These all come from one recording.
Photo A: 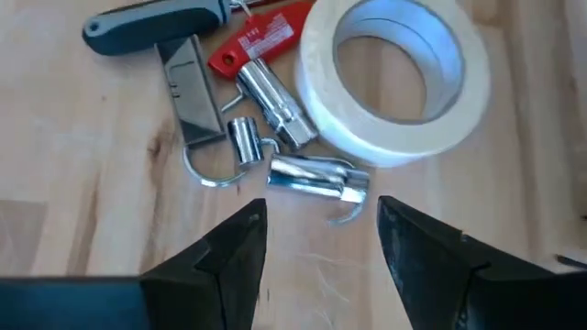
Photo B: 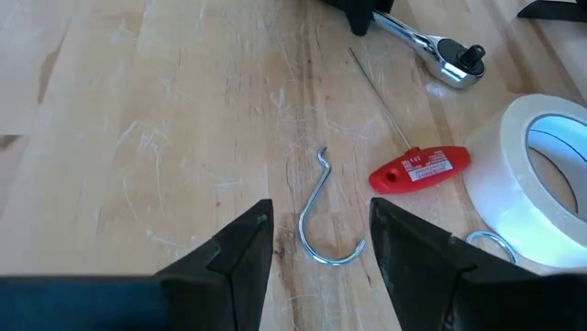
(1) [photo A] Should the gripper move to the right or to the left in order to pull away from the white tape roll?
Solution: left
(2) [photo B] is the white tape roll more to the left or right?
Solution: right
